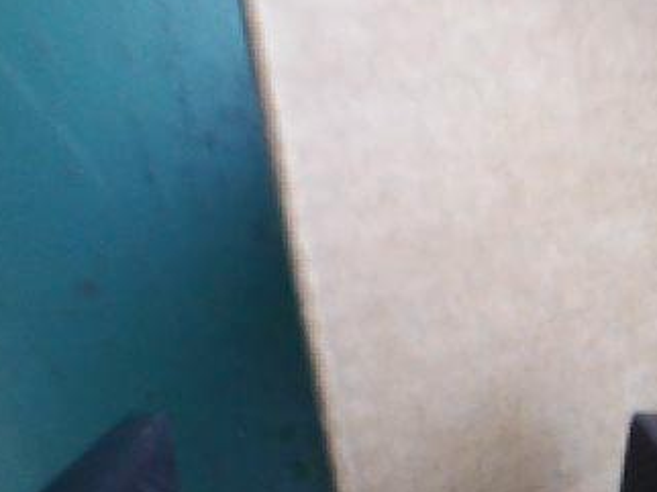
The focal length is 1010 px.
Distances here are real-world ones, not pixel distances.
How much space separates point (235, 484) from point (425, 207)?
0.137 metres

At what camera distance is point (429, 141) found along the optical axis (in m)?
0.120

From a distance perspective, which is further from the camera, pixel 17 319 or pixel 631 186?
pixel 17 319

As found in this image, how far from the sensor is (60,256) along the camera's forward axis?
0.232 meters

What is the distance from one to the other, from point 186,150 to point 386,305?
0.403ft

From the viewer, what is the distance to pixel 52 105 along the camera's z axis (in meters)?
0.229

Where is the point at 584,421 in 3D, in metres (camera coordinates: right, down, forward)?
(0.034, 0.023, 0.132)

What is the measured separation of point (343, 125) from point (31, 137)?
13.4 centimetres

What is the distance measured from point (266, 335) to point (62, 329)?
4.6 centimetres

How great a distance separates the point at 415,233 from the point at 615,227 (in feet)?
0.103

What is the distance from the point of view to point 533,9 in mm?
125

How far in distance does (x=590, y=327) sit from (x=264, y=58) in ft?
0.186

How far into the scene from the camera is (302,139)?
0.112 metres

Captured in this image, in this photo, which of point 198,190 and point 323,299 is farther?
point 198,190

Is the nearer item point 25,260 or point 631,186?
point 631,186

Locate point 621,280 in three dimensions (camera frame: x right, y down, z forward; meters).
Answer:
(0.040, 0.005, 0.134)

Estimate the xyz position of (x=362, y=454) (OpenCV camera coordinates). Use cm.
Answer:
(0.4, 2.4, 11.7)

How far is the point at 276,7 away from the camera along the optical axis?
0.110 metres

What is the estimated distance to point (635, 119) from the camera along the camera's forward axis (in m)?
0.134

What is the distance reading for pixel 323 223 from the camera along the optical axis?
114 mm

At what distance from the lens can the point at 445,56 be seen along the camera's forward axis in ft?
0.393
